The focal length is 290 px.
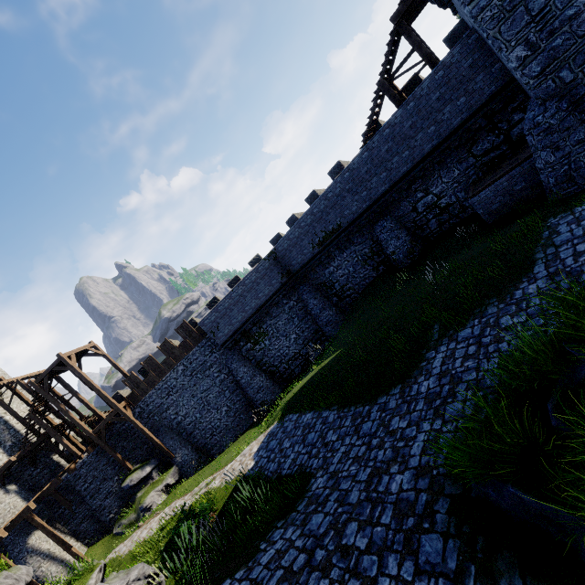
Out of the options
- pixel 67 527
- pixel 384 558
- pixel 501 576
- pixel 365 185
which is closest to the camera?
pixel 501 576

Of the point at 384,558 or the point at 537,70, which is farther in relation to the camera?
the point at 537,70

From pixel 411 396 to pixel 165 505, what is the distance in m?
19.4

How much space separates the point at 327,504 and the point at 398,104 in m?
17.3

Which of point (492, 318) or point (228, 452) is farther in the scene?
point (228, 452)

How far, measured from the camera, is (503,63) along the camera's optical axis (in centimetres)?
1183

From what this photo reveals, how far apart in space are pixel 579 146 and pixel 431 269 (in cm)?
660

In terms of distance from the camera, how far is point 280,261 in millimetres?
23375

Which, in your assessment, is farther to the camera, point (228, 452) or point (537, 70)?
point (228, 452)

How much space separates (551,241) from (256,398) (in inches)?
810

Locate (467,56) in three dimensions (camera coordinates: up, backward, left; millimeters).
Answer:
(9845, -12188, -7293)

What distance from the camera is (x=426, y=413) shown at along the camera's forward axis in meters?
7.02

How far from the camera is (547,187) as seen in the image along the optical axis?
422 inches

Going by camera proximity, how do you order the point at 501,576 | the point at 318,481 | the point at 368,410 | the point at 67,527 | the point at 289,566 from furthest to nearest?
the point at 67,527, the point at 368,410, the point at 318,481, the point at 289,566, the point at 501,576

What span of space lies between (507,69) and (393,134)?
4.82m

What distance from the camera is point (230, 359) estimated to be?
2384 centimetres

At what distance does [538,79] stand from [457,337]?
352 inches

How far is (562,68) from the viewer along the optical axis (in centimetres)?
917

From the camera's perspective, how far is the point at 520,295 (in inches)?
316

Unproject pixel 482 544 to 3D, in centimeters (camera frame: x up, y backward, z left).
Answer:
(-352, -409, -265)

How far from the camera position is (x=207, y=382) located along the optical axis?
24.4 meters

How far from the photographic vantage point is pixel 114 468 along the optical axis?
23344mm

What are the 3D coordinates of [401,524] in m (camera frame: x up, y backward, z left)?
(-4.08, -5.16, -1.93)
